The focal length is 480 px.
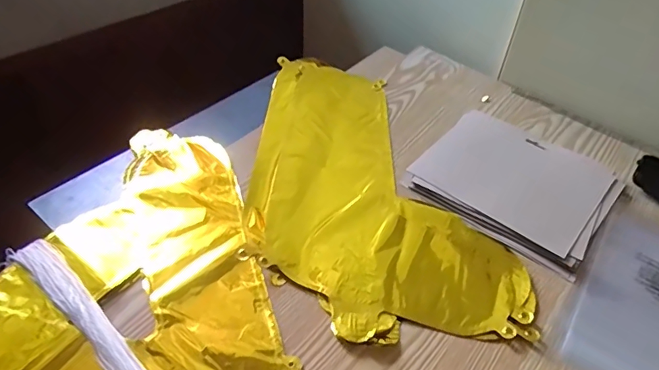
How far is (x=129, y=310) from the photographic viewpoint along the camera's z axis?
0.428 metres

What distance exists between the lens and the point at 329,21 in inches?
41.66

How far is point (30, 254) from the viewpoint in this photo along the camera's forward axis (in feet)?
1.500

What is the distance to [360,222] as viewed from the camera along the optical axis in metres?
0.518

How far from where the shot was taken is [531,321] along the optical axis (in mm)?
436

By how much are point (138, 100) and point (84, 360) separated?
0.724 meters

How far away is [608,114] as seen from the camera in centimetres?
68.1

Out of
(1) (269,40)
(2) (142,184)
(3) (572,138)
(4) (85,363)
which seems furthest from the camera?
(1) (269,40)

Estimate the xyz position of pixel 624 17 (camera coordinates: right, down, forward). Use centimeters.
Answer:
(39.0, -22.0, 62.8)

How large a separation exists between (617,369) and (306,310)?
0.279m

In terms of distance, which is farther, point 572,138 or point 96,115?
point 96,115

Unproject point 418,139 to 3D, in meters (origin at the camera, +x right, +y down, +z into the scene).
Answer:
(0.119, -0.061, 0.634)

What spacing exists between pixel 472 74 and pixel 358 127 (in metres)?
0.237

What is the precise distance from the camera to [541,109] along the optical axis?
700mm

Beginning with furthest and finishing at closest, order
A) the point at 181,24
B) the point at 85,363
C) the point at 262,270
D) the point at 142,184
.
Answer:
the point at 181,24, the point at 142,184, the point at 262,270, the point at 85,363

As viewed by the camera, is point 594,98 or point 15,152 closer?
point 594,98

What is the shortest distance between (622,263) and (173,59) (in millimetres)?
923

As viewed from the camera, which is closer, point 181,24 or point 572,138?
point 572,138

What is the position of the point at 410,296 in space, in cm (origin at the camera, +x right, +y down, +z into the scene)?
(7.7, 10.6, 45.4)

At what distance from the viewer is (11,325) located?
1.354ft

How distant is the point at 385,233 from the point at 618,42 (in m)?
0.433

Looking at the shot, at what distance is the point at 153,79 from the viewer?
1017 millimetres

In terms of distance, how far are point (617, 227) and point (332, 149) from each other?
1.113ft
